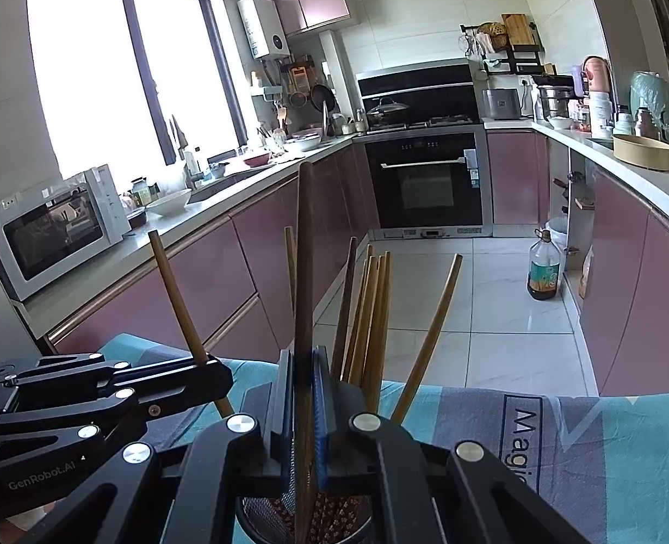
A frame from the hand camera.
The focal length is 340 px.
Operator: Q: distance between the microwave at 64,228 and the spot at pixel 268,66? Round it.
Robot: 6 feet
Operator: how far between the spot at pixel 512,63 and the spot at pixel 77,125
Round it.
Robot: 9 feet
Operator: From the camera's point of view, is the spot at pixel 268,66 or the spot at pixel 51,257 farther away?
Robot: the spot at pixel 268,66
Operator: what's the real distance the spot at pixel 51,257 to the spot at pixel 513,61
Round it.
Robot: 9 feet
Operator: Which lies at the greater depth: the spot at pixel 399,19 or the microwave at 64,228?
Robot: the spot at pixel 399,19
Operator: Which sits in front relative to the camera, the spot at pixel 63,138 or the spot at pixel 513,61?
Robot: the spot at pixel 63,138
Operator: Does the spot at pixel 77,125 lie beyond 8 feet of the camera? Yes or no?
Robot: no
